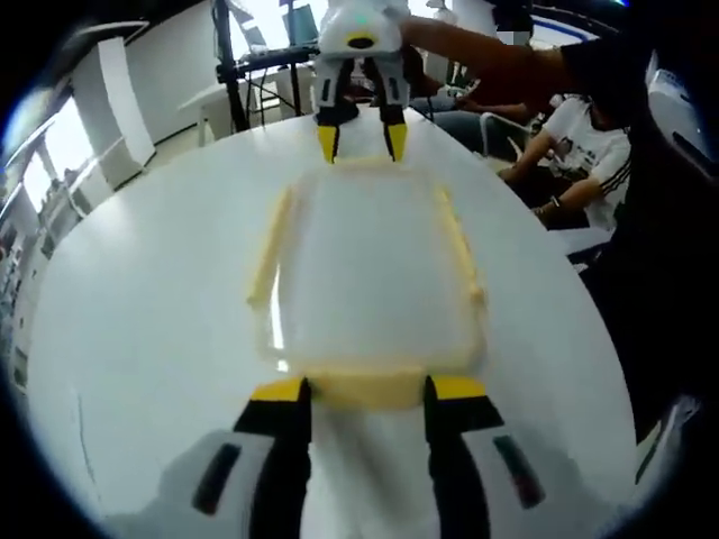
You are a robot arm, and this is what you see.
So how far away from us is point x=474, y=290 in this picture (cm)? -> 15.9 centimetres.
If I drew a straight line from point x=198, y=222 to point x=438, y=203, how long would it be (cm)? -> 25.3 centimetres.
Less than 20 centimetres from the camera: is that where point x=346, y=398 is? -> Yes.
